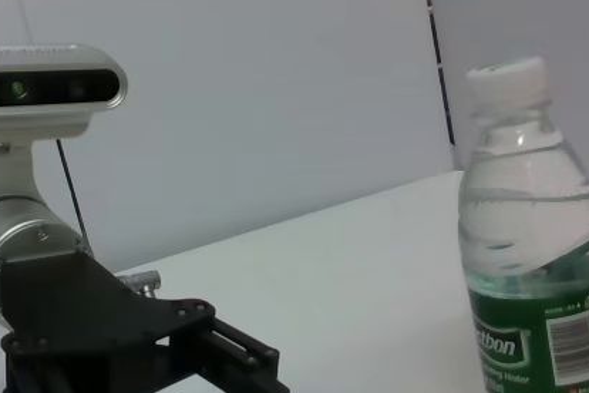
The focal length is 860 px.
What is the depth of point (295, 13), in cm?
85.8
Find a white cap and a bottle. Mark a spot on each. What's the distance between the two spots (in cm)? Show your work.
White cap: pixel (508, 87), depth ≈ 35.4 cm
Bottle: pixel (534, 249), depth ≈ 36.1 cm
Offset in the image plane ≈ 6.8 cm
Depth offset = 36.1 - 35.4 = 0.7 cm
Distance = √(offset in the image plane² + depth offset²) = √(6.8² + 0.7²) = 6.8 cm
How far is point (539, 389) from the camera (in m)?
0.38
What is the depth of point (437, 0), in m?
0.87
